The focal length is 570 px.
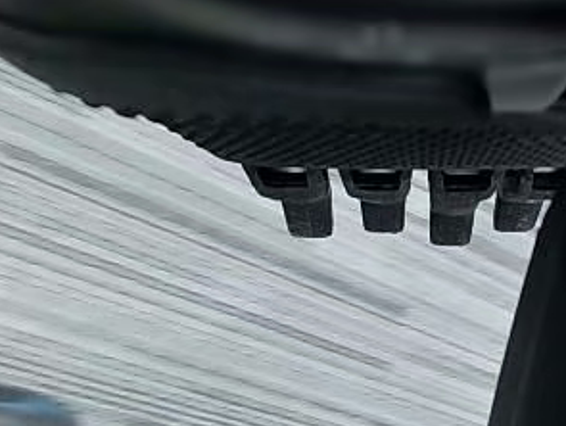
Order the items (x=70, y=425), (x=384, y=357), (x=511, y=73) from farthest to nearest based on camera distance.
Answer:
1. (x=384, y=357)
2. (x=70, y=425)
3. (x=511, y=73)

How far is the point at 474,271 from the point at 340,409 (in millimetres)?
246

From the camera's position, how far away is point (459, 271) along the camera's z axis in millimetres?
690

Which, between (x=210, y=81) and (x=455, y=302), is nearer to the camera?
(x=210, y=81)

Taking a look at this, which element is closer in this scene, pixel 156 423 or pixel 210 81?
pixel 210 81

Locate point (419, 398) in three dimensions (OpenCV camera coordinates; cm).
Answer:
(15.6, 21.4, 64.0)

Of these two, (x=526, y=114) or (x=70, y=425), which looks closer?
(x=526, y=114)

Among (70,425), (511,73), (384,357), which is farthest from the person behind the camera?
(384,357)

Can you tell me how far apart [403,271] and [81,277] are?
0.332 metres

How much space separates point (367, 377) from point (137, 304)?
249 millimetres

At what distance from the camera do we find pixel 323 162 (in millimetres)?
86

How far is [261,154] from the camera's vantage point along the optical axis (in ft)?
0.292

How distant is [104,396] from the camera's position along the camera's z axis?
56.9 centimetres

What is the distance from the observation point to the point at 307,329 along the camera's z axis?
627 mm

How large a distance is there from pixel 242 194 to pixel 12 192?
0.200 m

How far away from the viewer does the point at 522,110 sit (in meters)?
0.054

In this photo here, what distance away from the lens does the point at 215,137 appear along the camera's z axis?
0.276 ft

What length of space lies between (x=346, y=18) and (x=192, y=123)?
3.1 cm

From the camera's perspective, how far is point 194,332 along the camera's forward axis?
598 mm

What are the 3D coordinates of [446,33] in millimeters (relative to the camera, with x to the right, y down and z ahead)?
(14, -15, 50)

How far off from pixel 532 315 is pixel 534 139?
1.9 centimetres

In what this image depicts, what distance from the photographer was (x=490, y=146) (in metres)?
0.067

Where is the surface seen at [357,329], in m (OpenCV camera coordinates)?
(0.082, 0.128, 0.641)
